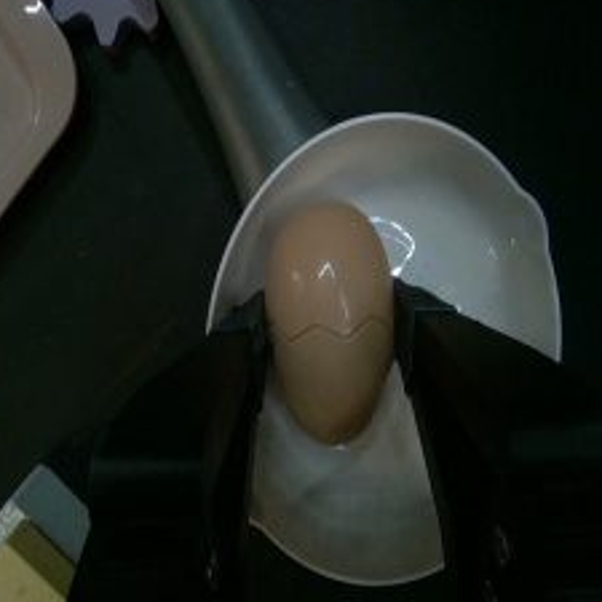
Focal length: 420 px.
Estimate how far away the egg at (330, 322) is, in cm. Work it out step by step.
True size ≈ 3.7 cm
Endpoints: (268, 322), (391, 322)
Apparent size = 391 − 268 = 123 px
Distance from the camera = focal length × true size ÷ apparent size = 420 × 3.7 ÷ 123 = 12.6 cm
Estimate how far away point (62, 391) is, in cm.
15.4
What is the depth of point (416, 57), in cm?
16.0
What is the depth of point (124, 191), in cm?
15.4
